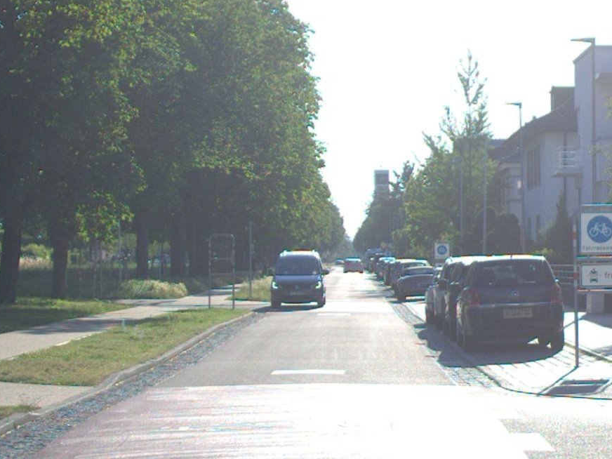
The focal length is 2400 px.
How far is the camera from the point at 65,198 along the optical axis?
62.0 m

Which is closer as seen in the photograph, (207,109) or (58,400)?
(58,400)

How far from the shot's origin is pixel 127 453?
62.4ft

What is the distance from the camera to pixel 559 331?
40457mm

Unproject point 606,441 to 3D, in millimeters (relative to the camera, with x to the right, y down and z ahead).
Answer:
(2483, 1733, 19741)

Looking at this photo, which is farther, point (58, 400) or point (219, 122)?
point (219, 122)

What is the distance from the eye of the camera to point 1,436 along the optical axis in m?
20.1

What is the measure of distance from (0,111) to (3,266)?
9.83 meters

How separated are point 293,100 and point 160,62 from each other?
36.4ft

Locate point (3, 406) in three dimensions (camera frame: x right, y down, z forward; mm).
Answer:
(-3095, 1807, 24850)

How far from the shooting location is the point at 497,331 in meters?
40.5

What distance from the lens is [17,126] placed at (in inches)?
2178

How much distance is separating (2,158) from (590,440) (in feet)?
142

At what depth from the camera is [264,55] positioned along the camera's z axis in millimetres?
70899

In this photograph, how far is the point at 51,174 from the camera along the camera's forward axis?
200ft

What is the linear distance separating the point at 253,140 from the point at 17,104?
14.9 metres

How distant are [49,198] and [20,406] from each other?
37.9 meters

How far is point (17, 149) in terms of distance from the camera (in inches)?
2100

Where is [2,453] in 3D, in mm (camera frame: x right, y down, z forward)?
(-2430, 1783, 19388)

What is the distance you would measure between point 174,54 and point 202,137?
11005mm
